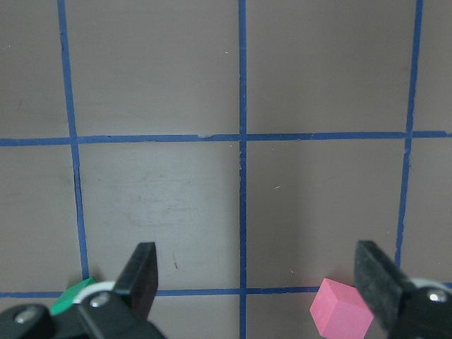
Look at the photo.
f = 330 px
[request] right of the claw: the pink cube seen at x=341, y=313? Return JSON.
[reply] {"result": true}
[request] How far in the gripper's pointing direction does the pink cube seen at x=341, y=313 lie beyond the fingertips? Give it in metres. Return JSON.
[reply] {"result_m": 0.254}
